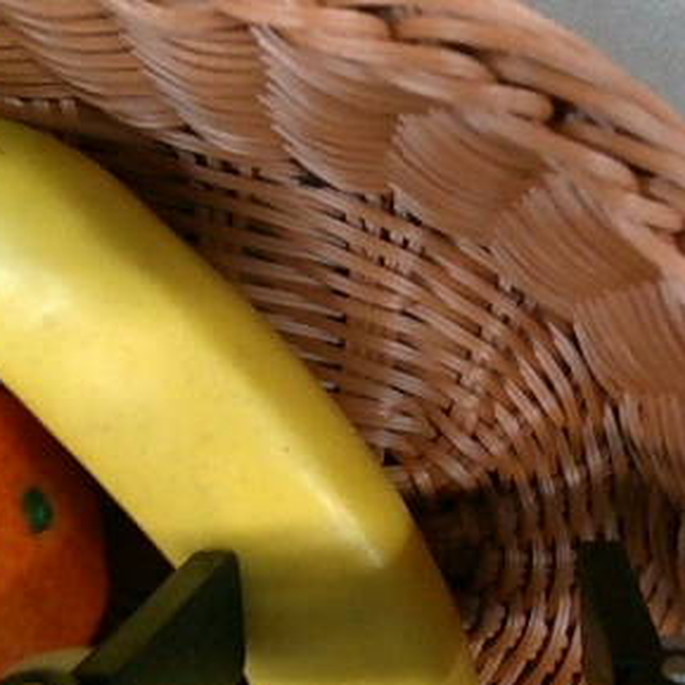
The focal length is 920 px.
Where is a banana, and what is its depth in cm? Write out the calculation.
Position in the image: (131, 347)
Opposite edges: (128, 508), (313, 380)
Apparent size = sqrt((313 - 128)^2 + (508 - 380)^2) = 225 px
Actual size ≈ 3.5 cm
Depth = focal length * actual size / apparent size = 920 * 3.5 / 225 = 14.3 cm
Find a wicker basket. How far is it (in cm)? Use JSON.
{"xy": [572, 340], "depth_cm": 17.2}
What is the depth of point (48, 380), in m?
0.14
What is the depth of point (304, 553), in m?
0.14
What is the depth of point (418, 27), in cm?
11.5
